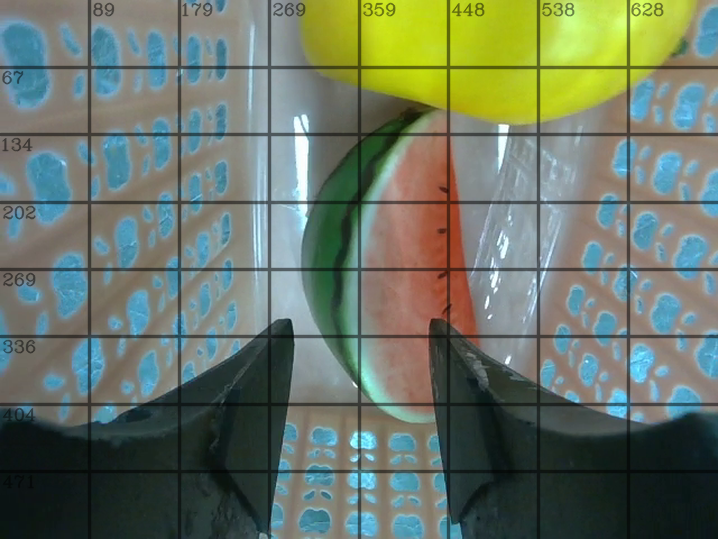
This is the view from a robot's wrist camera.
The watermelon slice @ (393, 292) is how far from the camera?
16.3 cm
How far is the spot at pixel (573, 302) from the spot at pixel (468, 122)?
9.6 cm
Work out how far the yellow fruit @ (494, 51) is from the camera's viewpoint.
12.4 cm
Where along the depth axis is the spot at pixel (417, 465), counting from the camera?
23.3 cm
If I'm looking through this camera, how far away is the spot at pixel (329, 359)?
25.2 cm
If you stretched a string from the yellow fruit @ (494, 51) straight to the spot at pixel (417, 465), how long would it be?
20.0 cm
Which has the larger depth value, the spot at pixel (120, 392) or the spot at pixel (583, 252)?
the spot at pixel (583, 252)
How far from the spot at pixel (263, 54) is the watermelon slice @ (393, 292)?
11.1 cm
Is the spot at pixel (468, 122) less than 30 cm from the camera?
yes
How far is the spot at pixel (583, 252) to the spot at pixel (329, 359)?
14.5 cm
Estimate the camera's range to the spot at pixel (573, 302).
20.4 cm
